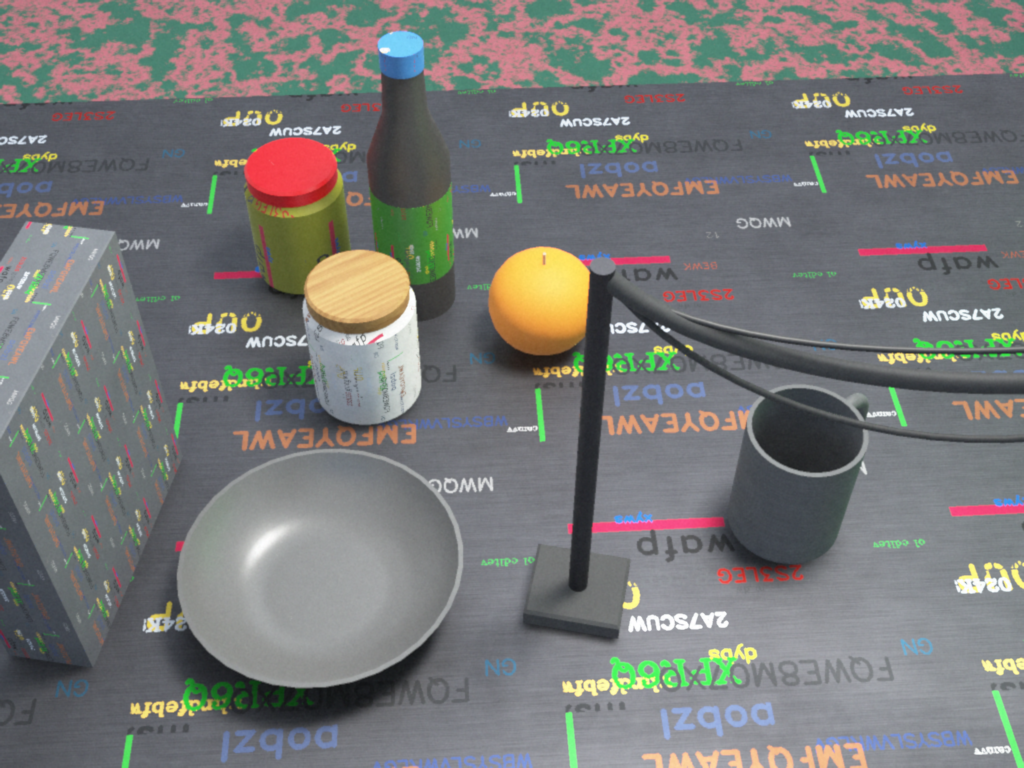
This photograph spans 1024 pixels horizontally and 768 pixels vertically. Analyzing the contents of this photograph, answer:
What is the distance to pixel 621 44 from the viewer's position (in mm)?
2339

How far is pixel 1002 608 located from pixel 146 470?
22.26 inches

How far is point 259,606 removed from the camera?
82.1cm

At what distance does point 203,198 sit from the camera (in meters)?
1.096

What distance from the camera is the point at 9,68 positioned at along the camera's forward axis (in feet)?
7.480

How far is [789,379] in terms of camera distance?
0.960m

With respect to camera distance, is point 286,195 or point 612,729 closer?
point 612,729

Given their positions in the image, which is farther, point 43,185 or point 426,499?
point 43,185

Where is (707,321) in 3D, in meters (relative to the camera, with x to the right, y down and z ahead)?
(0.096, -0.031, 0.627)

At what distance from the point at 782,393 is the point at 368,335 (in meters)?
0.276

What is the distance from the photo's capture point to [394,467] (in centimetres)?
85.8

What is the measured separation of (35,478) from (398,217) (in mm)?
337

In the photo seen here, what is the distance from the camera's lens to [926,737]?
2.516 ft

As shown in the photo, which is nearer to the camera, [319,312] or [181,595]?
[181,595]

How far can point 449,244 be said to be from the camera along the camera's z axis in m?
0.962

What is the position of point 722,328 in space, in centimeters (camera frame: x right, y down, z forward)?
(10.3, -2.7, 62.7)

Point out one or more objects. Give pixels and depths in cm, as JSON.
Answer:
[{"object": "box", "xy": [74, 441], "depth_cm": 72.9}, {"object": "jar", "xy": [362, 336], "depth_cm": 85.9}]

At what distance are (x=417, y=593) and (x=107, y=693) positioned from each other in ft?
0.652
